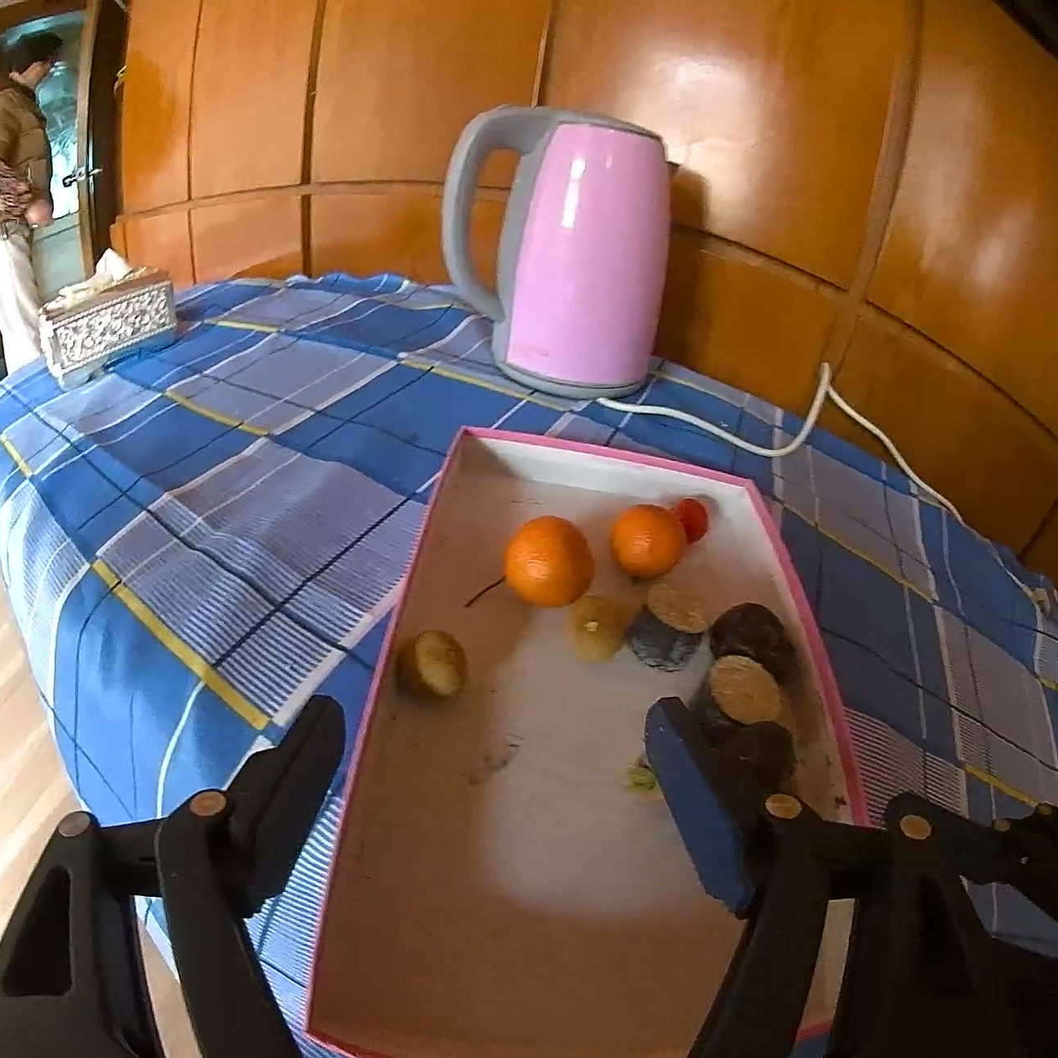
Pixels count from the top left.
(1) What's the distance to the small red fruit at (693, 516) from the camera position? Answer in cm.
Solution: Roughly 26.6 cm.
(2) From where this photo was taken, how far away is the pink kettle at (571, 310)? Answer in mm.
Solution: 351 mm or so.
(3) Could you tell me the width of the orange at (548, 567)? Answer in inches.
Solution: That'd be about 1.5 in.
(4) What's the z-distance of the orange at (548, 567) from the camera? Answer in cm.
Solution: Approximately 20.9 cm.
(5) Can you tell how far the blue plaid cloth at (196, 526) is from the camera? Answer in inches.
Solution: 9.9 in, roughly.
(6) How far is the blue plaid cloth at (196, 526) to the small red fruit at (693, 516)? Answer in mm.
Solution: It comes to 284 mm.
